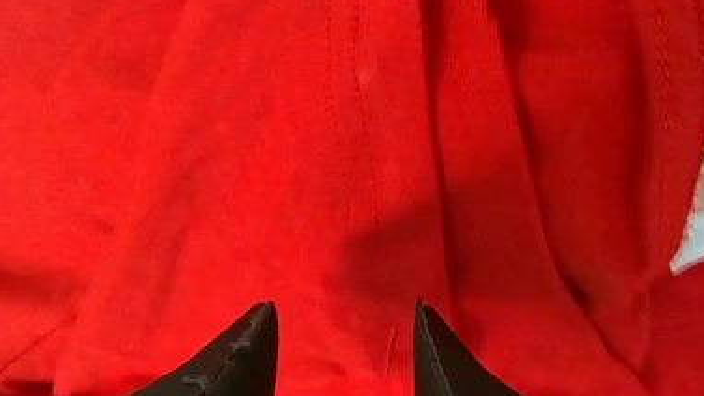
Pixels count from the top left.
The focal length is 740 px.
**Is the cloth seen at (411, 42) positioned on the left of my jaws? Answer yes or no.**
No

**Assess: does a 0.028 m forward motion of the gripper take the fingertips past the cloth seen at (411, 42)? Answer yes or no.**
No

